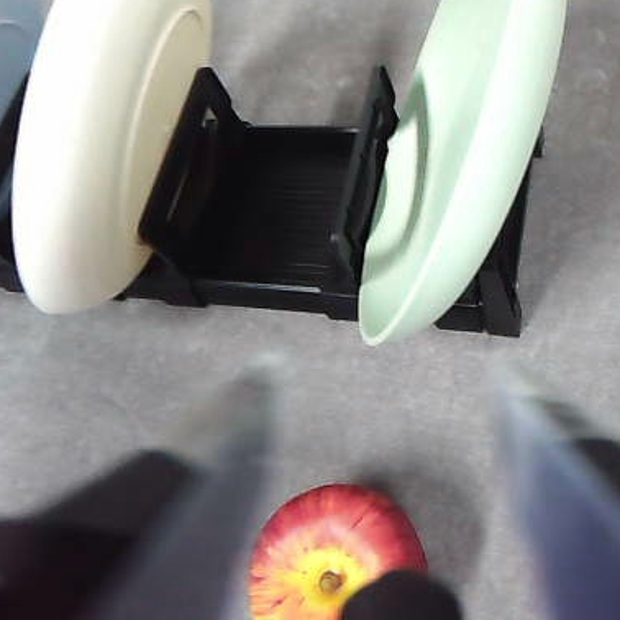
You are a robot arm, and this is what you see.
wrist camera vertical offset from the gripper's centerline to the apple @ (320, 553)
5.7 inches down
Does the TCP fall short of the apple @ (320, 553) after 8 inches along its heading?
no
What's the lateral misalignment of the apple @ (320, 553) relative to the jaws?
1.0 inches to the left
